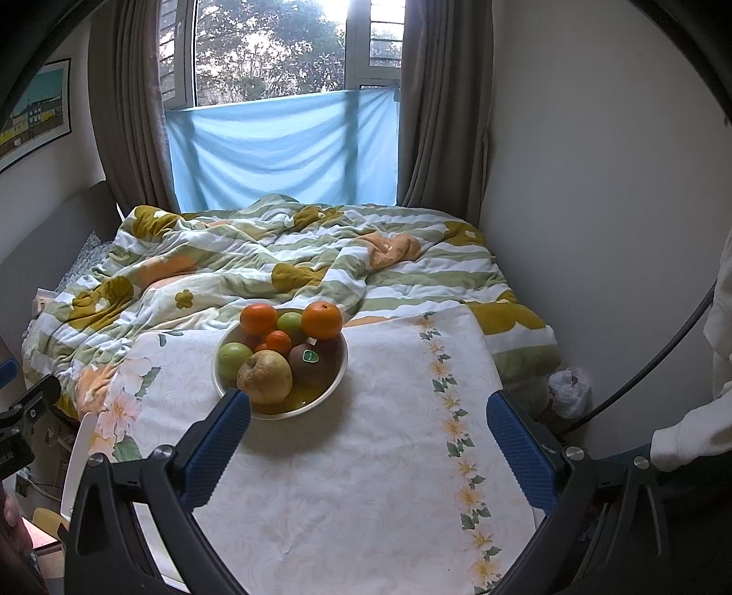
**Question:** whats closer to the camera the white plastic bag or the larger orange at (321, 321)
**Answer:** the larger orange

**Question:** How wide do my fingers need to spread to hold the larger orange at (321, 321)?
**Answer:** ~5.8 cm

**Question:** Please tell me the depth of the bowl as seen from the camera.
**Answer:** ~35.8 cm

